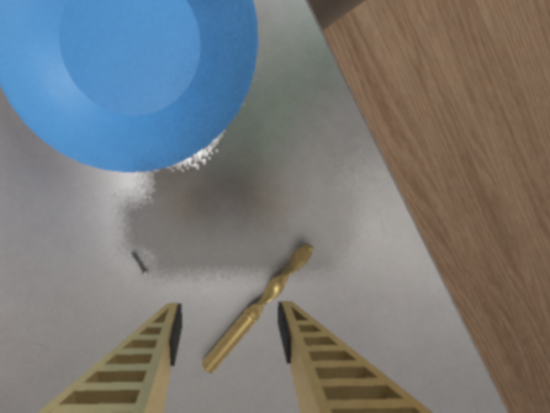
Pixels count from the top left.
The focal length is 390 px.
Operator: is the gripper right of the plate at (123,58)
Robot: Yes
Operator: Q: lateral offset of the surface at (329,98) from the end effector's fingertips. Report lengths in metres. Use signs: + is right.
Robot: +0.060
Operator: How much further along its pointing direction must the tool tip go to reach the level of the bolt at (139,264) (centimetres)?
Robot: 7.0
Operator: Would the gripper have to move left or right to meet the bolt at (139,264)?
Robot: left
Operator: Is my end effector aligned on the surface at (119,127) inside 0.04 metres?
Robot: No
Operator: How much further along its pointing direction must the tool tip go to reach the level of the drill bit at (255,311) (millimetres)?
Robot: 67
